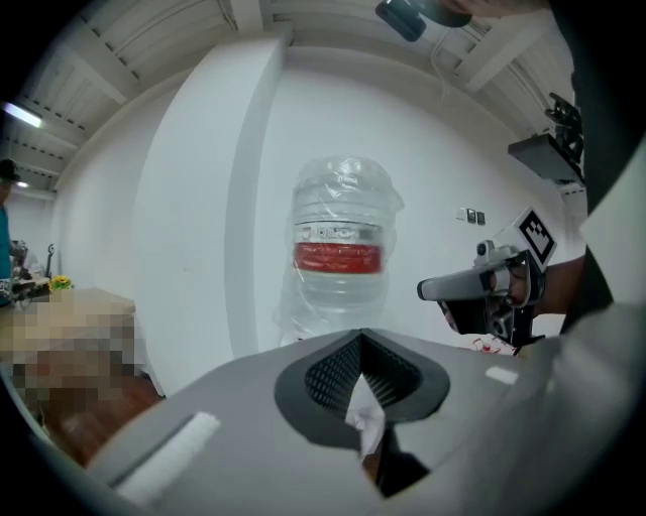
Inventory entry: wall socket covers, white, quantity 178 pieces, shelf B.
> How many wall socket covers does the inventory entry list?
178 pieces
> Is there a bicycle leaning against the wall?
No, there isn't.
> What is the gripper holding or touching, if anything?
It appears to be holding a thin, crumpled white piece of something like tissue or paper.
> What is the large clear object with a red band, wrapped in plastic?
A large water bottle
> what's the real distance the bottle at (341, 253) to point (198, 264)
Approximately 0.496 m.
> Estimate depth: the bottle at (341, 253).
Approximately 0.296 m.
